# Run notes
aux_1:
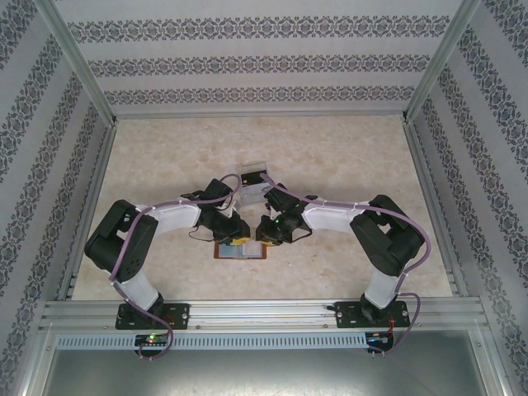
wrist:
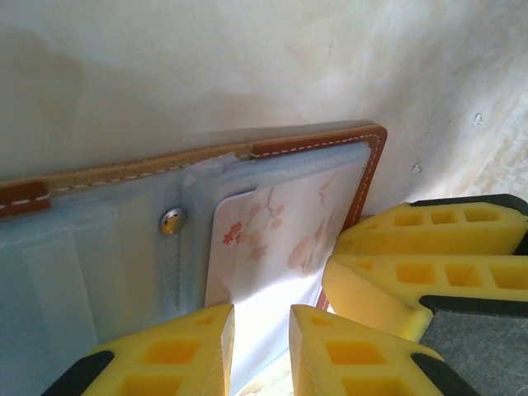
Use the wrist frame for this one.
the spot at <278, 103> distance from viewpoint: 8 cm.
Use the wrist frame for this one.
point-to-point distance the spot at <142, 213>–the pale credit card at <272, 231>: 4 cm.
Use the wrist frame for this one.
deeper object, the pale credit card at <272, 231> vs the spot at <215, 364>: The pale credit card at <272, 231>.
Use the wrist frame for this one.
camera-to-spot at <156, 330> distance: 7 cm.
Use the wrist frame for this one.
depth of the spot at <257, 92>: 7 cm.
